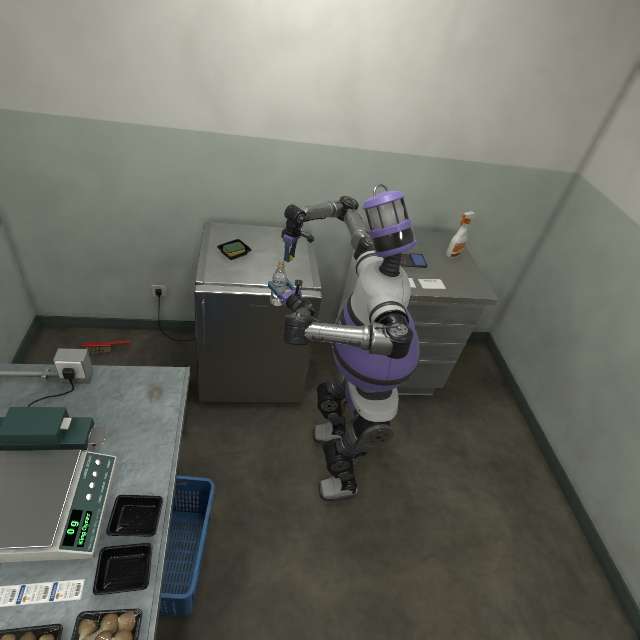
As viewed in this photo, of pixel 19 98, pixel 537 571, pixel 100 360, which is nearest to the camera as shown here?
pixel 19 98

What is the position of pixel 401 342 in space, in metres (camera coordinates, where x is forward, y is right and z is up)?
(1.453, 0.260, -0.072)

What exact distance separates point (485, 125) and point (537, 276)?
105.9cm

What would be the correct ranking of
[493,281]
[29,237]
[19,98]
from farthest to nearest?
[493,281] → [29,237] → [19,98]

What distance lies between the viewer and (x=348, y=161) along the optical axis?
239.3cm

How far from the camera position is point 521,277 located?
3065 mm

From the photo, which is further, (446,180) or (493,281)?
(493,281)

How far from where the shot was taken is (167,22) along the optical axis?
74.69 inches

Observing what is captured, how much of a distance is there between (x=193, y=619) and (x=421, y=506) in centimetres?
120.5

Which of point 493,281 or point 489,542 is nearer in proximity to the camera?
point 489,542

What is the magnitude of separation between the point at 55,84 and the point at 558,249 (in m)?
2.754

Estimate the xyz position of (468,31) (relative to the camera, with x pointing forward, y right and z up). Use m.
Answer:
(2.040, 0.664, 1.290)

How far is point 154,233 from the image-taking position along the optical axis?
2.558 m

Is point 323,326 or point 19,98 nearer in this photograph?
point 323,326

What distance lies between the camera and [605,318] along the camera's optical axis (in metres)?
2.356

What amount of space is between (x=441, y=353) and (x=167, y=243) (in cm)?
169.1

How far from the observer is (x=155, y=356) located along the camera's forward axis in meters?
2.873

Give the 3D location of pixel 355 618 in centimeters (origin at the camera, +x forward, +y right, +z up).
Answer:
(197.3, 15.4, -129.1)

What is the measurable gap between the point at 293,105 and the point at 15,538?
198.9cm

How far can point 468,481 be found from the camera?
2555 millimetres

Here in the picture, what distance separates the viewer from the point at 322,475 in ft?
8.025

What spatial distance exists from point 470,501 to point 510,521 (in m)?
0.219

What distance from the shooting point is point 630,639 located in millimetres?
2079
